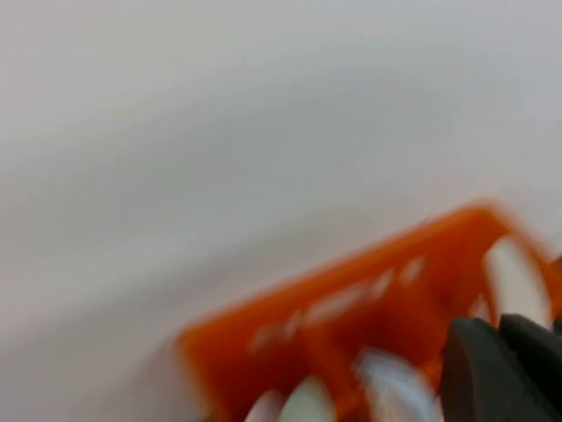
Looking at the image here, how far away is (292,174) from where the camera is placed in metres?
0.34

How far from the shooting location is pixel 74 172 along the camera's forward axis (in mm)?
266

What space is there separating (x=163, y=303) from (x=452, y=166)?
0.23m

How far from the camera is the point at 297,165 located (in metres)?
0.34

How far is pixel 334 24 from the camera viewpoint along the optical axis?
0.922ft

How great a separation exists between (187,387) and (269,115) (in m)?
0.25

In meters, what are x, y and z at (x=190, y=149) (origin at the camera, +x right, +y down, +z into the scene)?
(-0.047, -0.032, 0.289)

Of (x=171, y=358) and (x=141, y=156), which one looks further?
(x=171, y=358)

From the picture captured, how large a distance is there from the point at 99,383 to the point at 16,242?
0.506 feet

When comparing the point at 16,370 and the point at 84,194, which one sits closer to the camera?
the point at 84,194

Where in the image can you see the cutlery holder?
(368, 310)

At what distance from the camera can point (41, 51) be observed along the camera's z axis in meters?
0.22

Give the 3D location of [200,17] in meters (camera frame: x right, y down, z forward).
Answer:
(-0.035, -0.084, 0.244)

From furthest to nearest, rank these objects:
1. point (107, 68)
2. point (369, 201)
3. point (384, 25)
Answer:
point (369, 201) > point (384, 25) > point (107, 68)

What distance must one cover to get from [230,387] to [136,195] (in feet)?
0.68

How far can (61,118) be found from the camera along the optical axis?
0.807 feet

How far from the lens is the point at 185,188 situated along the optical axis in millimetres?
305

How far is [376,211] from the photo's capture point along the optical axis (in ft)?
1.33
